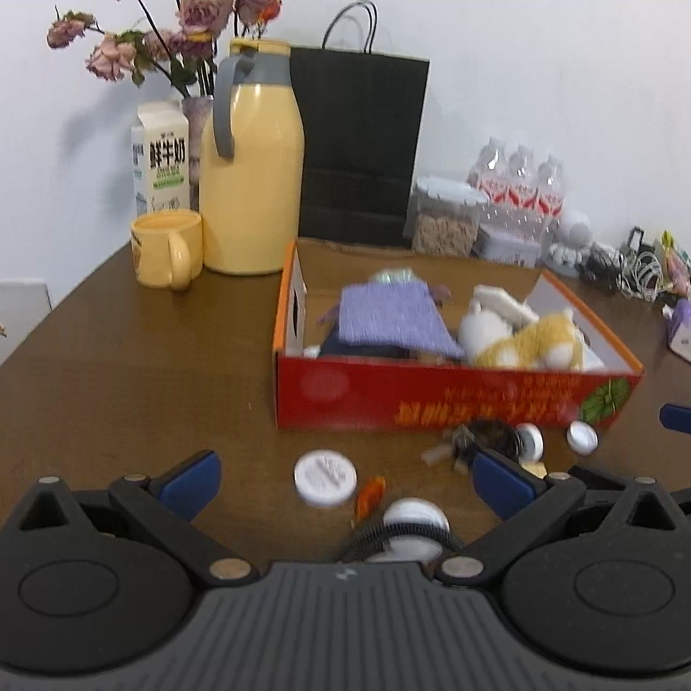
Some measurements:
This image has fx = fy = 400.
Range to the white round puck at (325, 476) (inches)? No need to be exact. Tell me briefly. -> About 10in from the camera.
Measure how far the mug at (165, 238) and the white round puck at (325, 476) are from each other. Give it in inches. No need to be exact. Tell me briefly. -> Around 13in, point to point.
